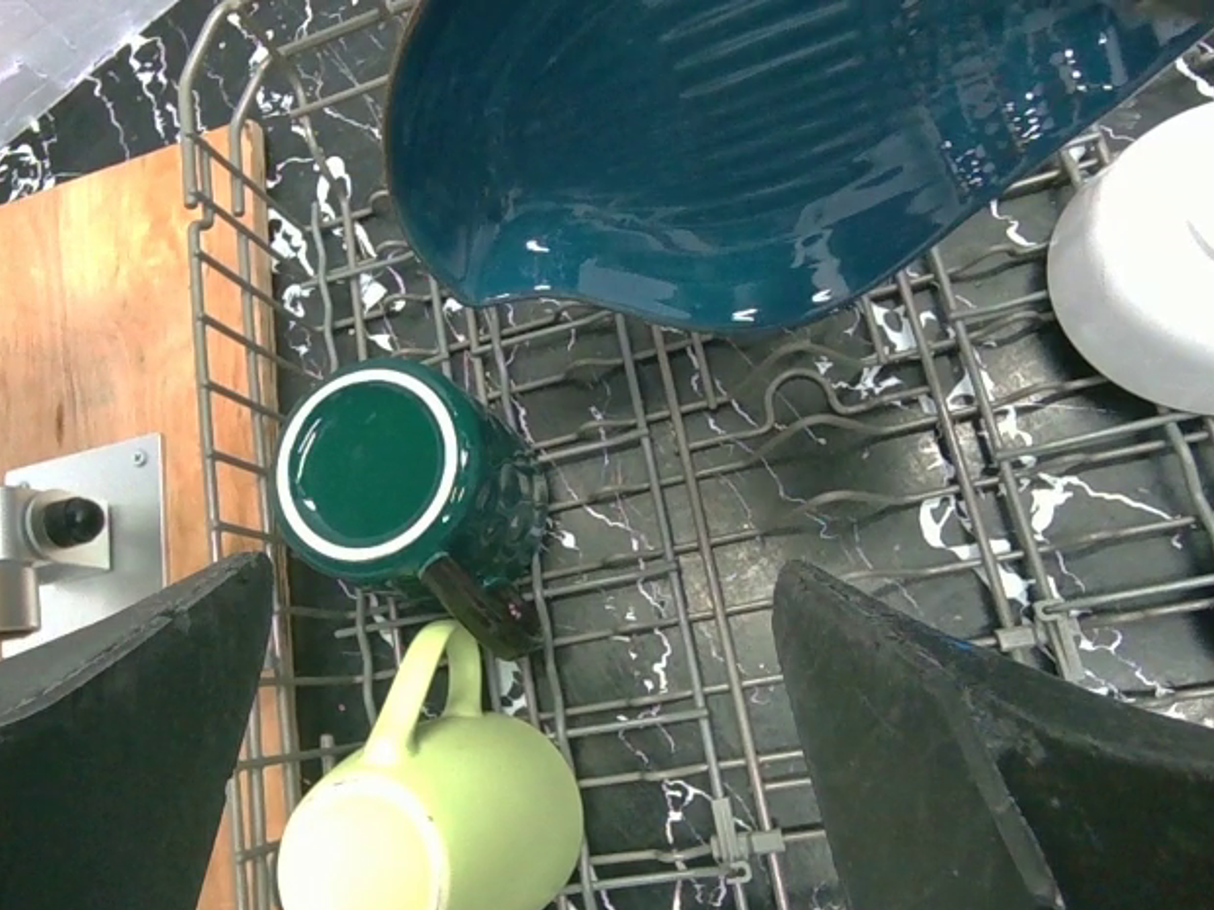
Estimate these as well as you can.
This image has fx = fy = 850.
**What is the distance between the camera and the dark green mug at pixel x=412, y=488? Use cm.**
Roughly 28.9 cm.

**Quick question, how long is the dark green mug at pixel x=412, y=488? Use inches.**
Roughly 4.4 in.

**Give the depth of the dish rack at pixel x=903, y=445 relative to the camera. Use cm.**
Roughly 33.6 cm.

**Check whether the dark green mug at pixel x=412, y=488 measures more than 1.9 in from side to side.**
Yes.

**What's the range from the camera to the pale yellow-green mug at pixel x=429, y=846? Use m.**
Roughly 0.243 m.

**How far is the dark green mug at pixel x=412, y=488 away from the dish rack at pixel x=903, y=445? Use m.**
Roughly 0.195 m.

